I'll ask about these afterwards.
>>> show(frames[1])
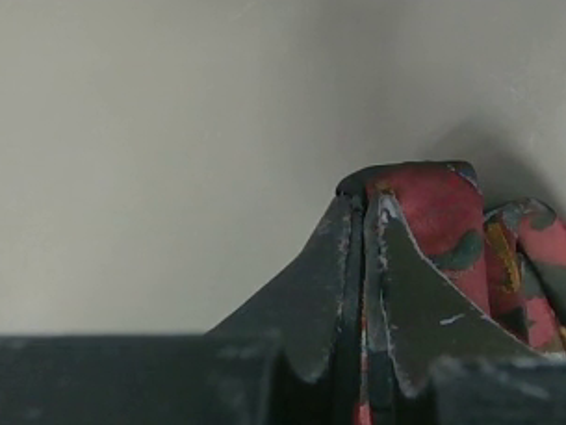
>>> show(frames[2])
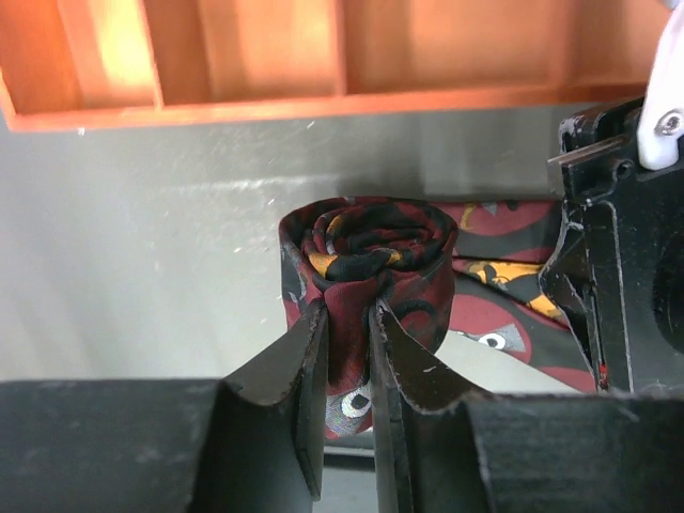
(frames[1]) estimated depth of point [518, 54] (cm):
18.3
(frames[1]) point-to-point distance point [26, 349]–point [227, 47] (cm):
16.2
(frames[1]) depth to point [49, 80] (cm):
20.2
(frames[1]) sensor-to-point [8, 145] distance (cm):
21.6
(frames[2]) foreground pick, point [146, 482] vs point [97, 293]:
point [146, 482]
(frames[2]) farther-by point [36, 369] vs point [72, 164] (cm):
9.3
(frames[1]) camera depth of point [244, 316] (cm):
9.0
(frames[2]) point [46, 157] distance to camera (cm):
27.2
